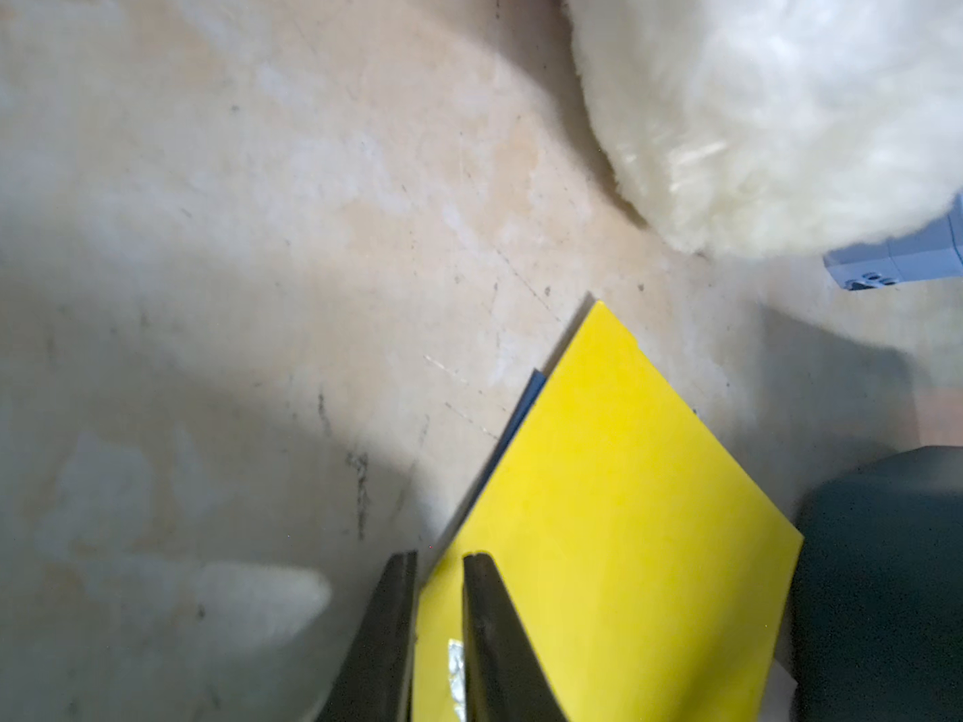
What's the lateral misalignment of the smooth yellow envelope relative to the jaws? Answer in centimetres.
right by 5.7 cm
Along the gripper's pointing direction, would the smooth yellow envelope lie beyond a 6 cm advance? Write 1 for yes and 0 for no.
0
